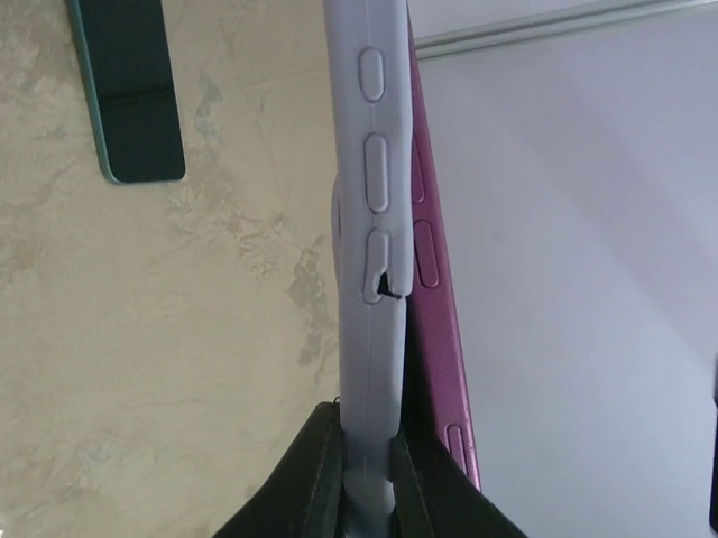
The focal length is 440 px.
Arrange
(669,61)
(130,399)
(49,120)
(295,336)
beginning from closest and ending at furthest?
(49,120)
(130,399)
(295,336)
(669,61)

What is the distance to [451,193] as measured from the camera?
761 mm

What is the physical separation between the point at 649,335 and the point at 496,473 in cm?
34.1

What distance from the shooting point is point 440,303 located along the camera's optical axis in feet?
0.275

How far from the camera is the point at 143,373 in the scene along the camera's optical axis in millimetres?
316

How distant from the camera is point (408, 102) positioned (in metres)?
0.065

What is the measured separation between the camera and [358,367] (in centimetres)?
7.4

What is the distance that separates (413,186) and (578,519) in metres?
0.844

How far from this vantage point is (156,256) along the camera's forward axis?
1.080 feet

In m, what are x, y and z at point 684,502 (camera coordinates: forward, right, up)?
(0.665, 0.497, -0.356)

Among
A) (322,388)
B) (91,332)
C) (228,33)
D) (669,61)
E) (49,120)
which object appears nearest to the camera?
(49,120)

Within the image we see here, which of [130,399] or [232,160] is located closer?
[130,399]

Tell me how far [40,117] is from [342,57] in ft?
0.879

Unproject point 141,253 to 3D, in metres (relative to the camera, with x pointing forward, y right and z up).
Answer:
(0.317, -0.159, 0.012)

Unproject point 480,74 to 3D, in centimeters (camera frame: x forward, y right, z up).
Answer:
(73.4, 20.2, 33.0)

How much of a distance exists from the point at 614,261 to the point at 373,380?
0.725m

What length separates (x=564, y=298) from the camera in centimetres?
70.9

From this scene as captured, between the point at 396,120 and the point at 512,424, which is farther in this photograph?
the point at 512,424

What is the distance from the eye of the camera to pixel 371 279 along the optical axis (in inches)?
2.76

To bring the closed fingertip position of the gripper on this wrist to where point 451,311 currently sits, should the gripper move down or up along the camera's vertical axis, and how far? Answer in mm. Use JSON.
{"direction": "up", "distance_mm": 26}

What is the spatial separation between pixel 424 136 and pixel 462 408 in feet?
0.174

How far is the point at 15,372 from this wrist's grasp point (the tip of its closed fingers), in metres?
0.238

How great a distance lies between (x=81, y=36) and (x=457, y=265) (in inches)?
24.23

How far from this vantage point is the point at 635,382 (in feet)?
2.229

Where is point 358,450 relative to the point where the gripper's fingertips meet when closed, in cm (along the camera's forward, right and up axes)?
(-1.8, -0.2, 0.2)

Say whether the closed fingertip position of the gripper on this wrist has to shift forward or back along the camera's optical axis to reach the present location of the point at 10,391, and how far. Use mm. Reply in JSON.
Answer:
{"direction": "forward", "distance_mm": 139}

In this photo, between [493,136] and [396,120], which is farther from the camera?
[493,136]
